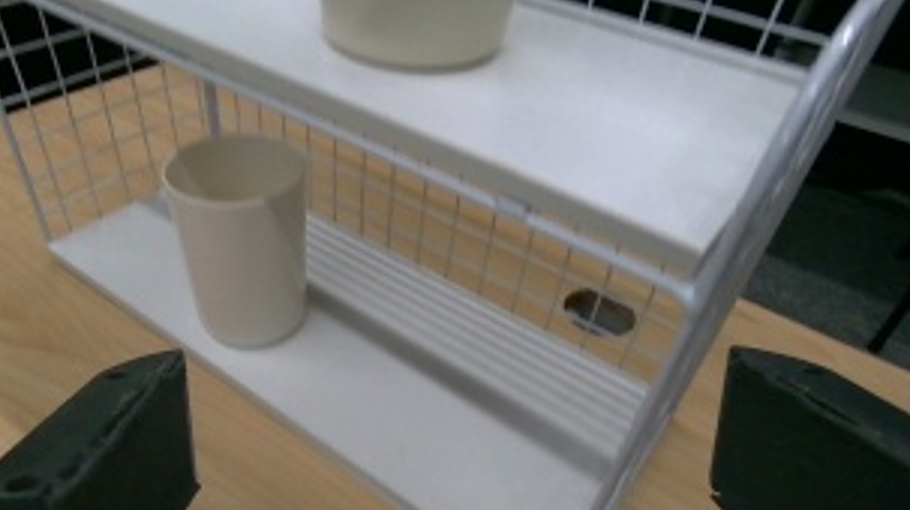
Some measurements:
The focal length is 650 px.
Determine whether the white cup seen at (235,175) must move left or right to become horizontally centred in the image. Right
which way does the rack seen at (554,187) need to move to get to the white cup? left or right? Left
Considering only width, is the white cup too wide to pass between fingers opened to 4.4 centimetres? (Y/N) Y
